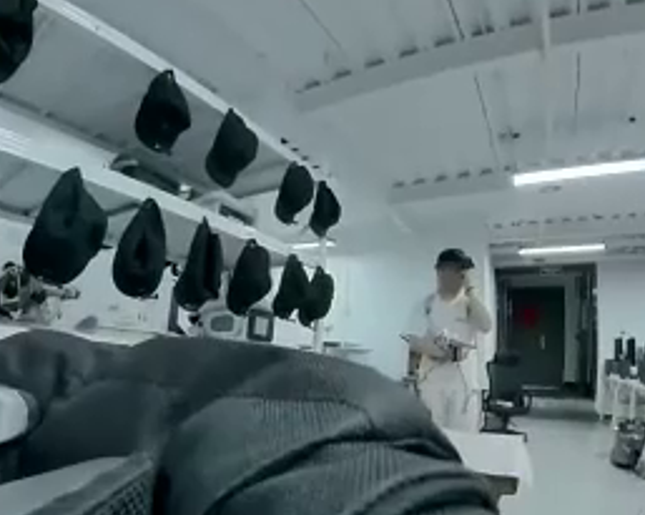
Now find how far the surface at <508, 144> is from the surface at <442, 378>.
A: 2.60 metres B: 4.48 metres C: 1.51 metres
A: 2.60 metres
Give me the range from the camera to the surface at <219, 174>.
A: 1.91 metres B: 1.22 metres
B: 1.22 metres
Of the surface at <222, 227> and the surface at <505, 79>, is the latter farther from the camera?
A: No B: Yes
B: Yes
